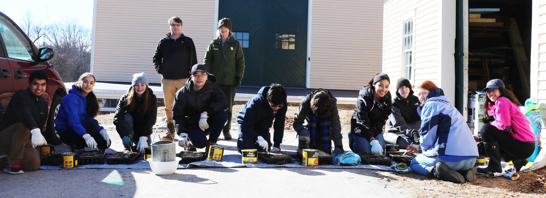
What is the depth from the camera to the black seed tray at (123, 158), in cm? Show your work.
Edges: (107, 157), (139, 157)
Physical size across the line of sight ~ 35.0 cm
Size in the image = 139 - 107 = 32 px
Focal length ~ 380 px
Distance = focal length * physical size / size in the image = 380 * 35.0 / 32 = 415.6 cm
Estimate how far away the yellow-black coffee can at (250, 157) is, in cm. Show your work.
Edges: (242, 156), (257, 156)
Physical size across the line of sight ~ 17.0 cm
Size in the image = 257 - 242 = 15 px
Distance = focal length * physical size / size in the image = 380 * 17.0 / 15 = 430.7 cm
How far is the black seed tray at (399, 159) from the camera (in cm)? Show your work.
Edges: (387, 153), (411, 161)
Physical size across the line of sight ~ 29.3 cm
Size in the image = sqrt((411 - 387)**2 + (161 - 153)**2) = 25 px
Distance = focal length * physical size / size in the image = 380 * 29.3 / 25 = 445.4 cm
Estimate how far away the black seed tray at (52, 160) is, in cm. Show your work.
Edges: (40, 160), (62, 159)
Physical size across the line of sight ~ 23.6 cm
Size in the image = sqrt((62 - 40)**2 + (160 - 159)**2) = 22 px
Distance = focal length * physical size / size in the image = 380 * 23.6 / 22 = 407.6 cm
